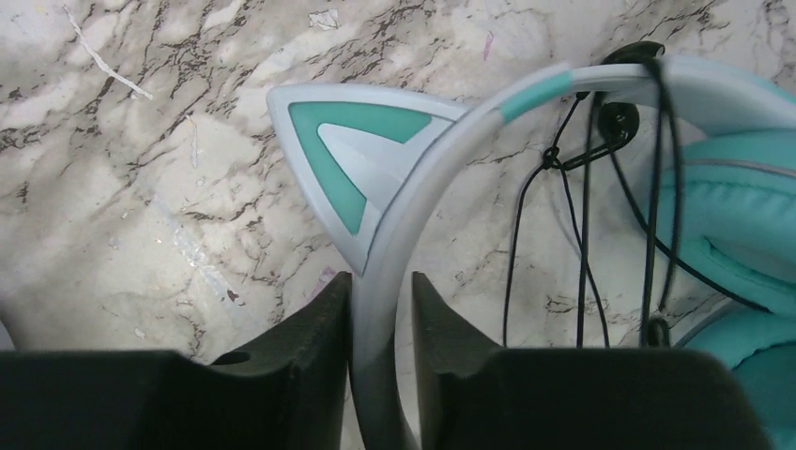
The off-center distance of the cat ear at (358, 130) from the gripper centerline is 0.2 cm to the left.
